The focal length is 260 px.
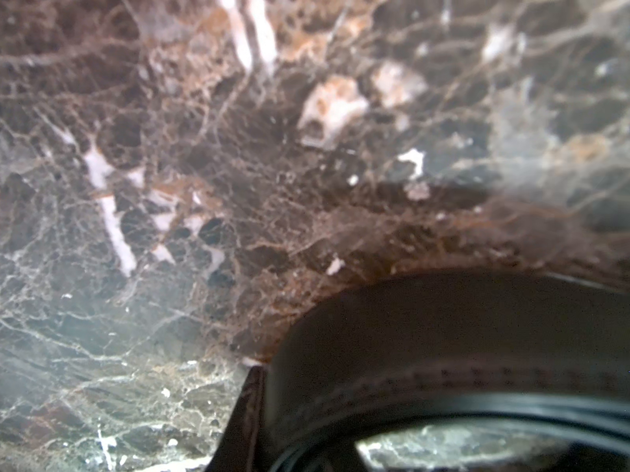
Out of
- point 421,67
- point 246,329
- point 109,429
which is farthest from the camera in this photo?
point 109,429

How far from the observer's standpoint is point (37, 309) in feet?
0.259

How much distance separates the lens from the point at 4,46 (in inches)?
1.95

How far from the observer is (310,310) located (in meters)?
0.074

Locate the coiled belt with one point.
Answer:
(443, 347)

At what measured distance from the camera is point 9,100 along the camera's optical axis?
0.054 m

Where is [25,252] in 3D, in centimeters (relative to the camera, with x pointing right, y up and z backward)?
(-8.8, -0.5, -7.0)

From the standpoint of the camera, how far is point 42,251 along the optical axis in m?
0.070

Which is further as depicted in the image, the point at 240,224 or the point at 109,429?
the point at 109,429

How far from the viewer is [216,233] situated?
0.066 metres

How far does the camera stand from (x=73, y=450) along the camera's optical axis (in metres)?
0.113

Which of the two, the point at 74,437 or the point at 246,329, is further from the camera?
the point at 74,437

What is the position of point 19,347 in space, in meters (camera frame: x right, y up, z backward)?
(-0.110, -0.039, -0.087)

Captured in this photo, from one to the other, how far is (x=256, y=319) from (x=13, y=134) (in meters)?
0.077

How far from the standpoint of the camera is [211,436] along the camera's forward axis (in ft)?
0.331

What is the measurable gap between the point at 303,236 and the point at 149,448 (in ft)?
0.384

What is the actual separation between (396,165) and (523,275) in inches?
1.50

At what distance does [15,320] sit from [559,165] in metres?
0.159
